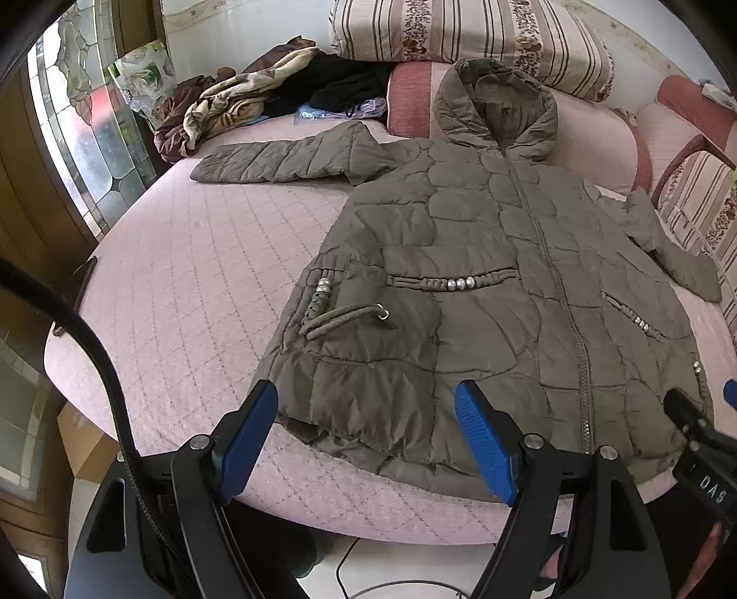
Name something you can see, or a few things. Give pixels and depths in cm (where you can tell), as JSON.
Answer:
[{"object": "pink quilted bed cover", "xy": [193, 285], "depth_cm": 29.5}, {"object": "olive quilted hooded coat", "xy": [484, 285], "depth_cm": 25.4}, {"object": "stained-glass window", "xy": [78, 139]}]

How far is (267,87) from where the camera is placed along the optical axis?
0.565m

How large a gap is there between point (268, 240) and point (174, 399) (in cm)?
22.3

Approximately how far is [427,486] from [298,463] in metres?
0.099

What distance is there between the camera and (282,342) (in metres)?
0.187

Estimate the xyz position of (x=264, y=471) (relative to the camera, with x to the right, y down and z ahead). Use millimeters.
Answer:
(-80, 127, 184)

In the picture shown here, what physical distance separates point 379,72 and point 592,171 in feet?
2.101

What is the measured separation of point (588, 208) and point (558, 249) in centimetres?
18.5

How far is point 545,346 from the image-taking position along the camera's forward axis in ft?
0.669

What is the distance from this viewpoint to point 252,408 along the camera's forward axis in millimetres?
88

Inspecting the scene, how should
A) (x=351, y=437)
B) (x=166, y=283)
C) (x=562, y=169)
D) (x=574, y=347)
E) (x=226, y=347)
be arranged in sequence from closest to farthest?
(x=351, y=437)
(x=574, y=347)
(x=226, y=347)
(x=166, y=283)
(x=562, y=169)

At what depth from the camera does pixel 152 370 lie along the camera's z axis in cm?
22.9

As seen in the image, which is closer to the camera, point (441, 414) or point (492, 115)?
point (441, 414)

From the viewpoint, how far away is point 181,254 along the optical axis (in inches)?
13.08

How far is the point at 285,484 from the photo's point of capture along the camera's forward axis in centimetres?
18.0

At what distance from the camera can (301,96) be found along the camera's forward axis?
2.055ft

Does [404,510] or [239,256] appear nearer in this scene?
[404,510]

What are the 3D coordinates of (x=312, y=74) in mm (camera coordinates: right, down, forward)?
(-155, -667, 592)
